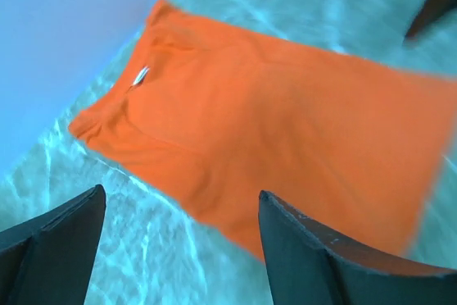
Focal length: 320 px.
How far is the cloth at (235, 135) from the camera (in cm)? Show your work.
Real span ≈ 40.2 cm
Opposite edges: (101, 98), (430, 189)
Span in pixels = sqrt((430 - 101)^2 + (189 - 98)^2) = 341 px
Depth = focal length * real span / span in pixels = 320 * 40.2 / 341 = 37.7 cm
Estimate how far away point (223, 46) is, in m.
0.43
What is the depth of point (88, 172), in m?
0.42
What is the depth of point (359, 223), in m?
0.30
